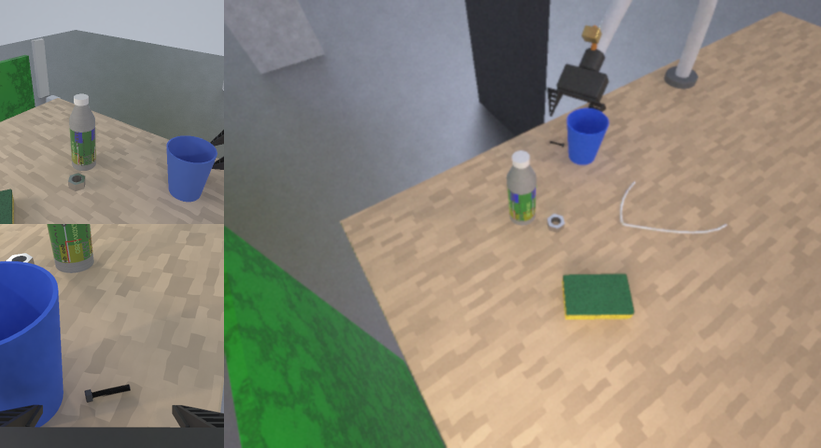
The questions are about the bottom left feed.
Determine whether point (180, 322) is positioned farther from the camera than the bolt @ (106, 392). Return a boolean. True
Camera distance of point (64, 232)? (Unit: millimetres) 337 millimetres.
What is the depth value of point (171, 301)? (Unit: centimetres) 32 centimetres.
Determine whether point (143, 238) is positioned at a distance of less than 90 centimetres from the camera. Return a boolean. True
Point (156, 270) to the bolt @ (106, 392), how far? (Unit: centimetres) 20 centimetres.
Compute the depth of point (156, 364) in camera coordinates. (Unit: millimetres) 251 millimetres.
